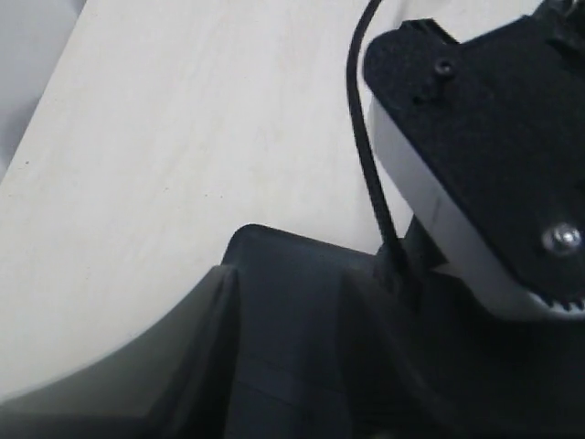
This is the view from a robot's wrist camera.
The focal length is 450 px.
Prompt: Need depth of point 263,127 from the camera. Round it. Tell me briefly.
Response: Close to 34 centimeters.

Prompt: Depth reading at point 313,61? Round it. Tell me briefly.
Response: Depth: 35 centimeters.

Prompt: How far into the scene is point 351,47, counting from the camera? Round it. Answer in a sentence.
Response: It's 34 centimeters away.

Prompt: Give me the range from the camera to point 29,42. Round it. Tell me briefly.
Response: Around 43 centimeters.

Prompt: How far away from the viewer does point 30,275 sit? Round it. Tell me briefly.
Response: Around 35 centimeters.

